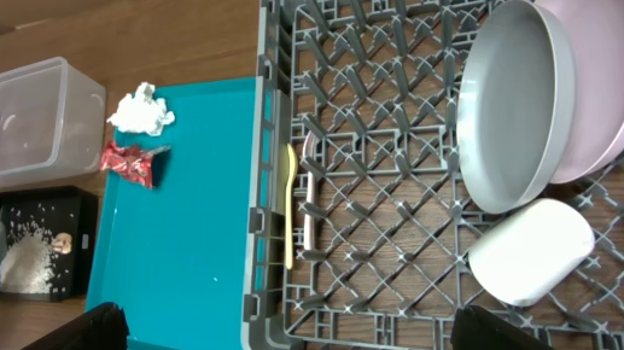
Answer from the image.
Does the end effector need a leftward or rightward shift to align with the pink plate near (601, 0)?
Answer: Right.
Determine the axial distance between the fingertips and the yellow utensil near (290, 149). Measure in meters.
Answer: 0.408 m.
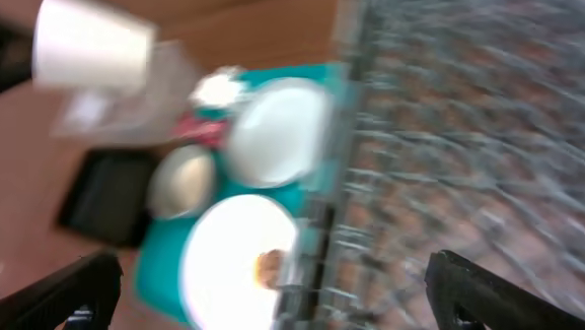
Does the end effector need a leftward or rightward shift to align with the dishwasher rack near (463, 145)?
Answer: Right.
Determine the axial distance between the fingertips and the dishwasher rack near (463, 145). Measure in meters.
Answer: 0.258 m.
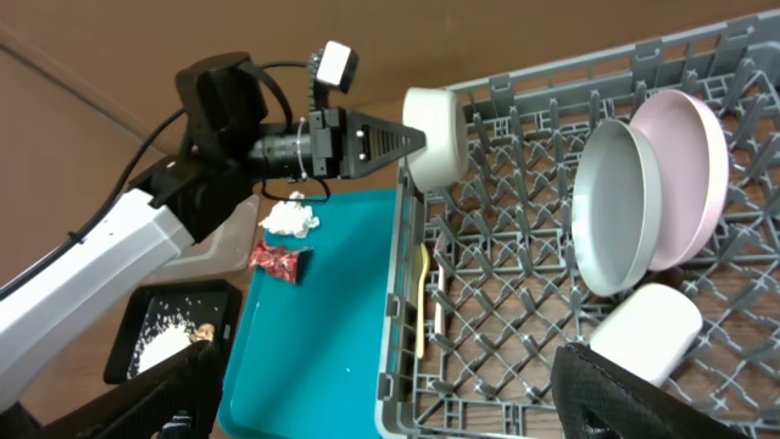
Does the end effector need a leftward or rightward shift to align with the pink plate near (675, 120)?
Answer: Right.
Determine the axial distance between the fingertips and the pink plate near (675, 120). Measure in meters.
Answer: 0.330 m.
